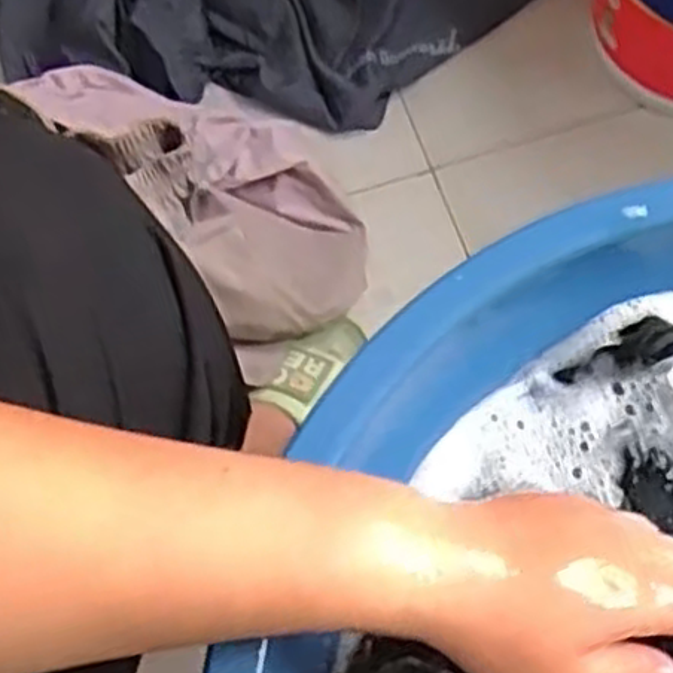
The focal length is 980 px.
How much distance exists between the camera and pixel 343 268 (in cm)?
84.1

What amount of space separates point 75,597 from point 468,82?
0.778 meters

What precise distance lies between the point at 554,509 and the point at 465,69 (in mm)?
707

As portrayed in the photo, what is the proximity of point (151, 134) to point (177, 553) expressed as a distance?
18.82 inches

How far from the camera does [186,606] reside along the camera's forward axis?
32.5cm

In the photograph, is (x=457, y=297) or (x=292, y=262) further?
(x=292, y=262)

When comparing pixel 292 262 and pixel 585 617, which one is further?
pixel 292 262

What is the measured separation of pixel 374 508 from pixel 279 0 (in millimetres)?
760

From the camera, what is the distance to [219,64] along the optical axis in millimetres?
974

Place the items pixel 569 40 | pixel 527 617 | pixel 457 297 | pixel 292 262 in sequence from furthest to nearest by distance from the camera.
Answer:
pixel 569 40
pixel 292 262
pixel 457 297
pixel 527 617

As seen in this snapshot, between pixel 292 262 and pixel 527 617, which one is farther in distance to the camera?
pixel 292 262

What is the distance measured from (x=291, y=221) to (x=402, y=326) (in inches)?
17.89

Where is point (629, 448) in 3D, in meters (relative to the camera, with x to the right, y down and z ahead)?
(0.139, 0.053, 0.450)

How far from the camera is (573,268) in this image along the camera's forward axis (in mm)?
441

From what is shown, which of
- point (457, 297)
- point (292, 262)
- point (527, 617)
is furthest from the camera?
point (292, 262)

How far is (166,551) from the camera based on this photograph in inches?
12.43

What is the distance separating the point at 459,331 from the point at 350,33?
62.7 centimetres

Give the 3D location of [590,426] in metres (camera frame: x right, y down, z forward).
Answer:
(0.122, 0.043, 0.457)

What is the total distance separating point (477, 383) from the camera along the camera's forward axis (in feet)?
1.501

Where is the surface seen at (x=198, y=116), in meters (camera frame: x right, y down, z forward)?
(-0.116, -0.189, 0.881)

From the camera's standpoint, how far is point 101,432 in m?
0.343

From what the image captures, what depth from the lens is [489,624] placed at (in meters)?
0.325

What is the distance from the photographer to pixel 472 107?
97.5 cm
